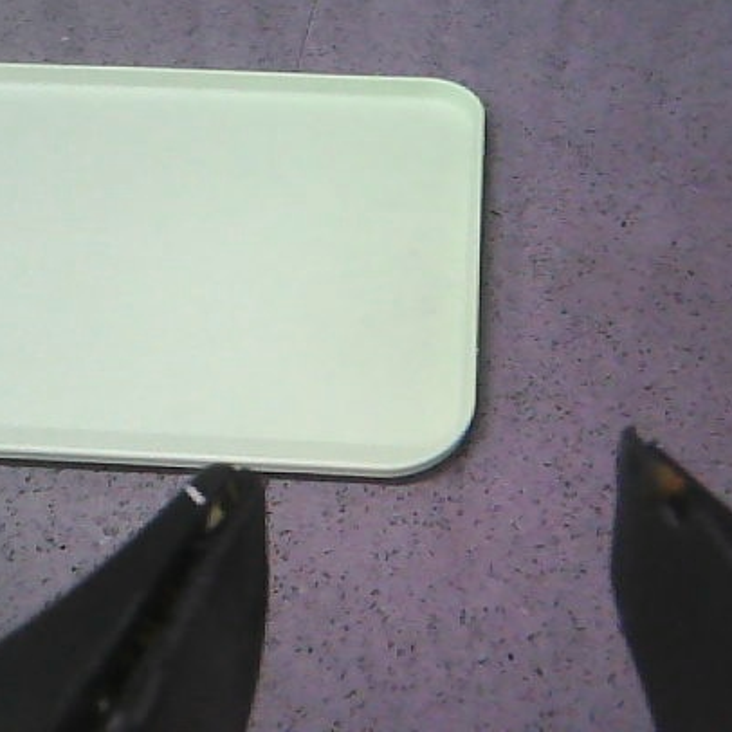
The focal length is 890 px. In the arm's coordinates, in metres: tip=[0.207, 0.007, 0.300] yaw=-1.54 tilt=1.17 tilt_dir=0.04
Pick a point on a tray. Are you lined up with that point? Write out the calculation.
Tray: pixel (110, 264)
Spot straight below the gripper: below the picture
Offset right in the picture ~ -0.154 m
Offset up in the picture ~ 0.244 m
Picture right, in the arm's axes = (cos(yaw), sin(yaw)) = (cos(-1.54), sin(-1.54)) = (0.031, -1.000)
Picture up, in the arm's axes = (-sin(yaw), cos(yaw)) = (1.000, 0.031)
Move = offset right * picture right + offset up * picture up = -0.154 * (0.031, -1.000) + 0.244 * (1.000, 0.031) = (0.239, 0.162) m
Target = tip + move = (0.207, 0.007) + (0.239, 0.162) = (0.446, 0.169) m
Length of the move = sqrt(0.239**2 + 0.162**2) = 0.289 m
Lined up (within 0.02 m)? 0.289 >= 0.02, so no
